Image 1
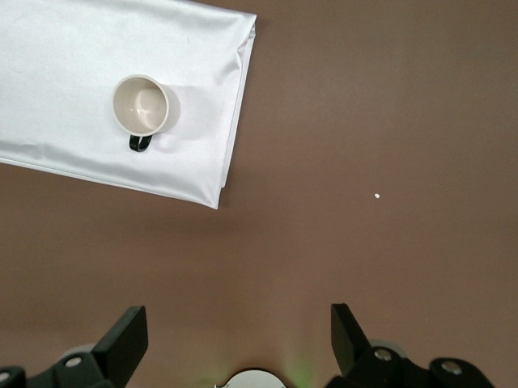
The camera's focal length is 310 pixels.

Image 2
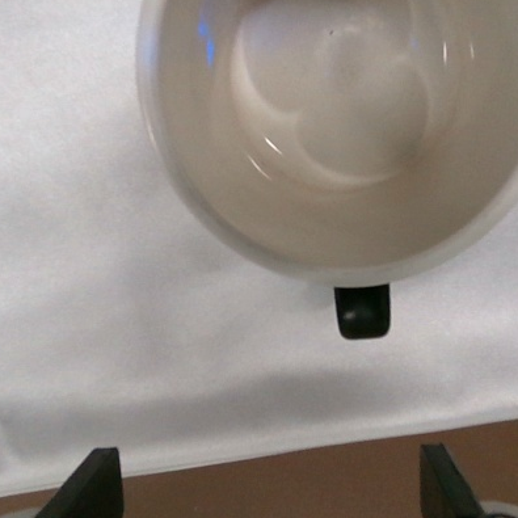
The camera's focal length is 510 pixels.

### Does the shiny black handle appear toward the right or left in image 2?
right

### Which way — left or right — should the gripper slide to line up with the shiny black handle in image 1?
left

